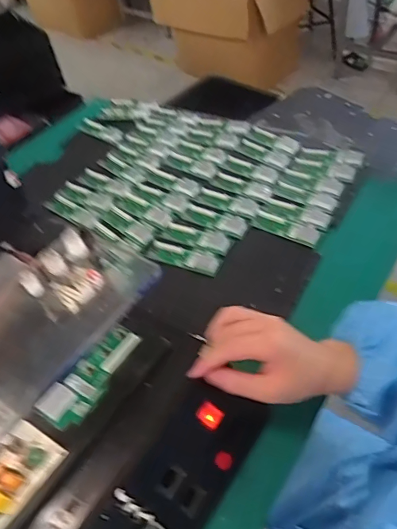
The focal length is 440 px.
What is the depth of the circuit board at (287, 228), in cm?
62.3
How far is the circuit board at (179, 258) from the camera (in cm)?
59.4
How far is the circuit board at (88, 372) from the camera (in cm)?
38.8
